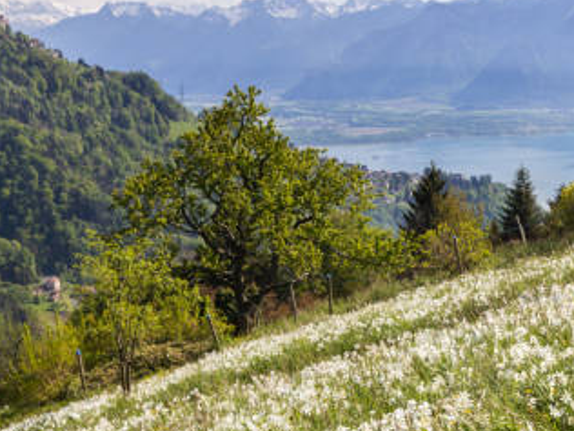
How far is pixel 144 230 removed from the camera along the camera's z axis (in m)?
31.2

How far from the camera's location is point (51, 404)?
31395 millimetres

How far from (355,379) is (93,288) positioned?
16.0m

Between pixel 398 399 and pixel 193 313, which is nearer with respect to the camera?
pixel 398 399

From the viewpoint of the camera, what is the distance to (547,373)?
4.32 metres

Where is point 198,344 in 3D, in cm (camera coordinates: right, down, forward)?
(-414, 625, 2873)

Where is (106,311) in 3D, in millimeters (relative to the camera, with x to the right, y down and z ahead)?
(-5191, 2871, 17989)

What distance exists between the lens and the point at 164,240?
100 ft

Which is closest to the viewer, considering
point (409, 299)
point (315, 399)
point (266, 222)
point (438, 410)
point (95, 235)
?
point (438, 410)

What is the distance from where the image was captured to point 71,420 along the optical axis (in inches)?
536

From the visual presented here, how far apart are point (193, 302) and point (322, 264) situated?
8217mm

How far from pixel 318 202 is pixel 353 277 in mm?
13932

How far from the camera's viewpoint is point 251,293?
116ft

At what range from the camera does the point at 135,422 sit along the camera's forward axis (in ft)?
31.8

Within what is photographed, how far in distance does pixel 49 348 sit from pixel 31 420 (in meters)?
18.7

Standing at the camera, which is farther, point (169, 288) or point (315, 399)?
point (169, 288)

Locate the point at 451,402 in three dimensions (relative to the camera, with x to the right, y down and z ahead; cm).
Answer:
(124, 142, 423)

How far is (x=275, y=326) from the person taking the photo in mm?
25465

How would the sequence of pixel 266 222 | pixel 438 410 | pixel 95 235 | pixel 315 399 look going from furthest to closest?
1. pixel 266 222
2. pixel 95 235
3. pixel 315 399
4. pixel 438 410

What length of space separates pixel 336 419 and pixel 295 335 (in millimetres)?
10671

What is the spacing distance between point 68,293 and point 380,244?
1588 centimetres

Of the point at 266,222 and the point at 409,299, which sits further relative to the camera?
the point at 266,222

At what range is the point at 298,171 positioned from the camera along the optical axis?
3262 cm
